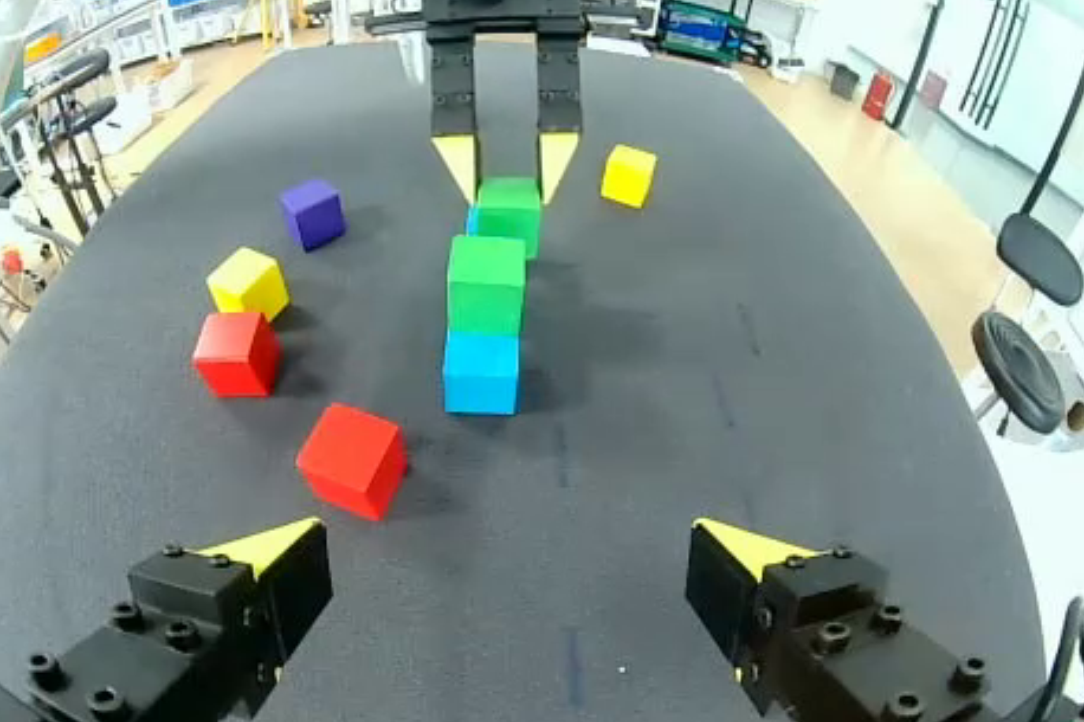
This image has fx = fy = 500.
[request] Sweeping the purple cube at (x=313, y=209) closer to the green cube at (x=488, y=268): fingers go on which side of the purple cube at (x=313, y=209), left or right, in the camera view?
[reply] Left
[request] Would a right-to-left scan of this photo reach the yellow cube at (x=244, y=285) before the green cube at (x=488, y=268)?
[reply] No
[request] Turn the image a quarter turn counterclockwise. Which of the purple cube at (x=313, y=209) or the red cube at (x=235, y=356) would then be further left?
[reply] The purple cube
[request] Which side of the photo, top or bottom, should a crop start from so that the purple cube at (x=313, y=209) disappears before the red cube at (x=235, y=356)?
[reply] Top
